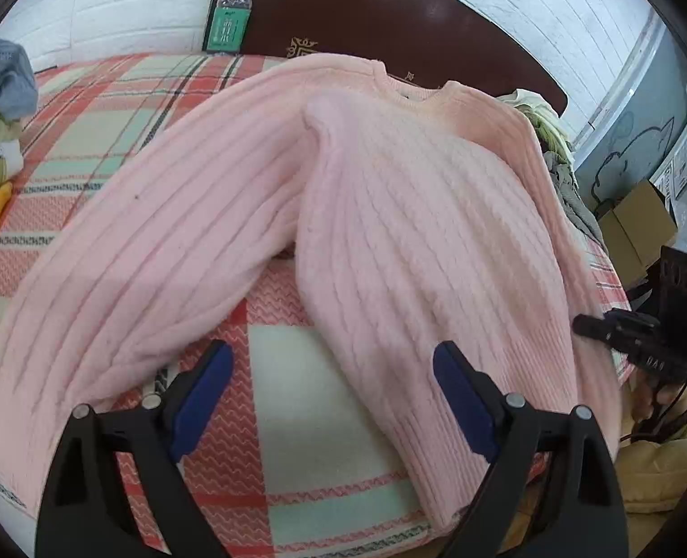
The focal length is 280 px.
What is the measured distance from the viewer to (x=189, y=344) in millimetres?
105

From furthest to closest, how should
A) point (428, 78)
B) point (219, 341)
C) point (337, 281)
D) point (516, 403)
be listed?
point (428, 78), point (337, 281), point (219, 341), point (516, 403)

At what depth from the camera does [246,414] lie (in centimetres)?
10.1

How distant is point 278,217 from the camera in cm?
14.6

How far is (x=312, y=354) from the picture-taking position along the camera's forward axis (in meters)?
0.124

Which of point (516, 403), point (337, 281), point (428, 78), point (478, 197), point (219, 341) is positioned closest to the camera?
point (516, 403)

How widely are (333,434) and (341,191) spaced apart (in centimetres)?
12.5

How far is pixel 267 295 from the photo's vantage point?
13.2 centimetres

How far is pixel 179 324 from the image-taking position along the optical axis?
10.1 cm

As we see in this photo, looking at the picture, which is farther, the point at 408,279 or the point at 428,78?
the point at 428,78

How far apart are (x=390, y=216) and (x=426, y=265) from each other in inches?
1.40

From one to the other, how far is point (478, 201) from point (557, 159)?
19.96 inches

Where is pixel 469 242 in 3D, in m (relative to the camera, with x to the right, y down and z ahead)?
(0.082, -0.023, 0.166)

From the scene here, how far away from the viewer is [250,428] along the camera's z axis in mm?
99

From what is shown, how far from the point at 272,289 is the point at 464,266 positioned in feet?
0.360

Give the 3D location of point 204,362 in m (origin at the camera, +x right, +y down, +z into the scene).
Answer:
(-0.048, 0.029, 0.085)

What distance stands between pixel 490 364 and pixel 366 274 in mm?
86

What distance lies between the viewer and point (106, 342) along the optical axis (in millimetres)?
80

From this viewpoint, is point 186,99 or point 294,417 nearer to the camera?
point 294,417

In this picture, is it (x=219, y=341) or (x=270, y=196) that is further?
(x=270, y=196)

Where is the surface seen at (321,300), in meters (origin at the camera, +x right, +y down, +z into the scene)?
(-0.010, 0.010, 0.126)

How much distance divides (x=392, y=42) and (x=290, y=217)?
0.456m

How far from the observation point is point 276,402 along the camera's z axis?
10.8 cm
